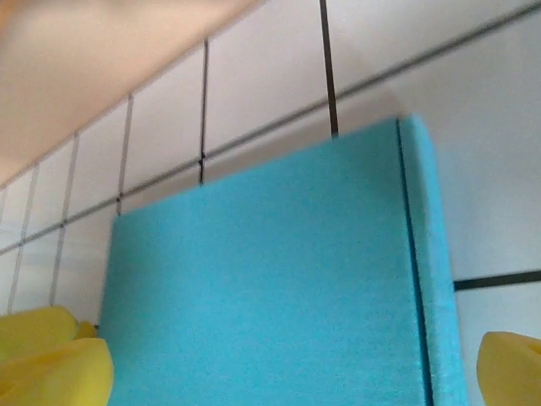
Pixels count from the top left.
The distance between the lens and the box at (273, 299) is 15.7 centimetres.
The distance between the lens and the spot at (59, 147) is 43.8 centimetres.
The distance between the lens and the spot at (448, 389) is 11.1 centimetres.
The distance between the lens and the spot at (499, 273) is 13.2 centimetres.
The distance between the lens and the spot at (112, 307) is 23.1 centimetres.
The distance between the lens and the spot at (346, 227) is 14.3 centimetres.
